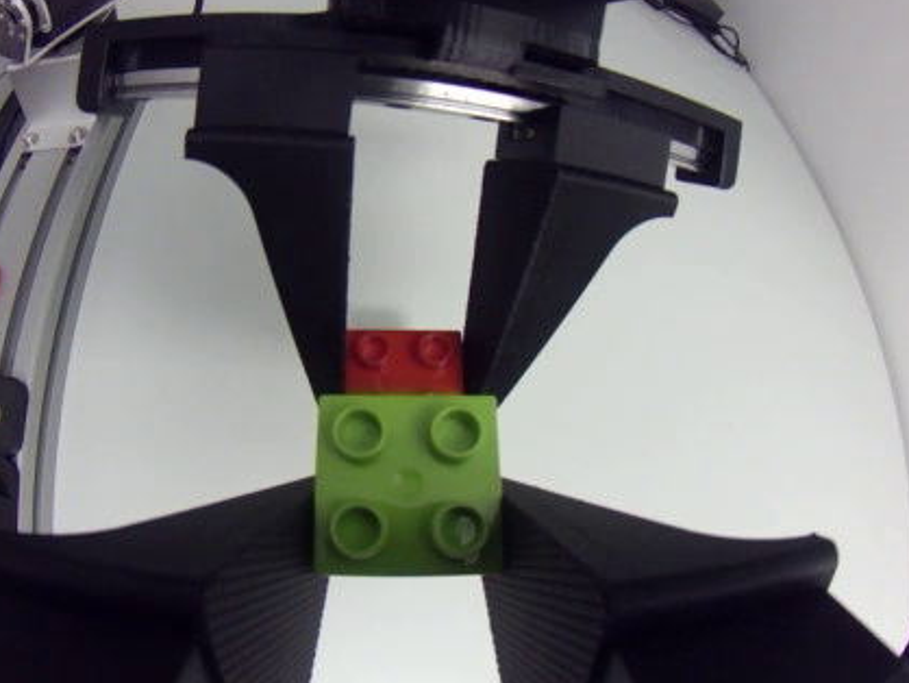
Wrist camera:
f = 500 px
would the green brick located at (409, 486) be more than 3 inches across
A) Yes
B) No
B)
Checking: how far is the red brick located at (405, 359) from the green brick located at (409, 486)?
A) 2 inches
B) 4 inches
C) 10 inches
A)
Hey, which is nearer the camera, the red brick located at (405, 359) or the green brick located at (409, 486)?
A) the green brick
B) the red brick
A)
